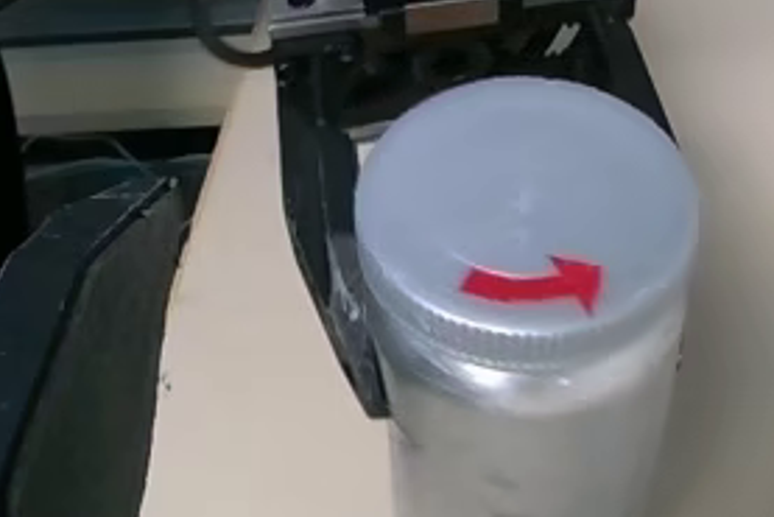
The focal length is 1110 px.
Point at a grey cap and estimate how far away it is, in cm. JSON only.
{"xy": [526, 208], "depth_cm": 15.4}
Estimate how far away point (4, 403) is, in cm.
8.3
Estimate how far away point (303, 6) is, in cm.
21.9
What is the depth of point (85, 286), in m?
0.097
